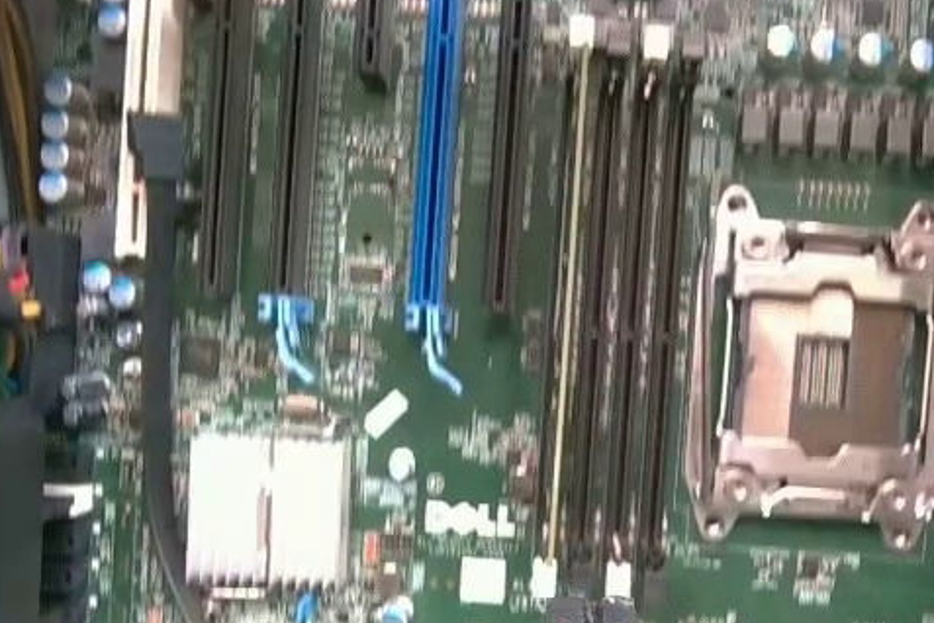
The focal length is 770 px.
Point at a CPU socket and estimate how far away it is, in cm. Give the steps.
Position in the image: (823, 322)
Opposite edges: (811, 518), (829, 227)
Span in the image = √((829 - 811)² + (518 - 227)²) = 292 px
True span ≈ 8.5 cm
Depth = focal length × true span / span in the image = 770 × 8.5 / 292 = 22.4 cm
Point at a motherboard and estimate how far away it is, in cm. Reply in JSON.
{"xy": [588, 285], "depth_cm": 22.4}
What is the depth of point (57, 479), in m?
0.222
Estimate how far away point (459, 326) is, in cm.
22.8
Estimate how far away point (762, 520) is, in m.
0.230
